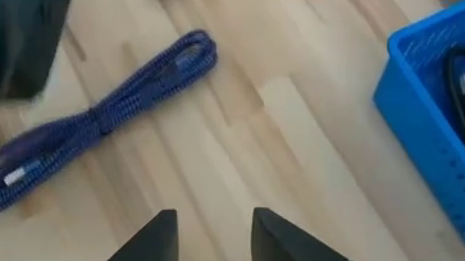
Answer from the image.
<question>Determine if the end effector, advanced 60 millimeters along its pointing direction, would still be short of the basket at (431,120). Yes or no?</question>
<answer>yes</answer>
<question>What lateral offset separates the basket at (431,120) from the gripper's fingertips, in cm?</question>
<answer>Probably 11.2 centimeters to the right.</answer>
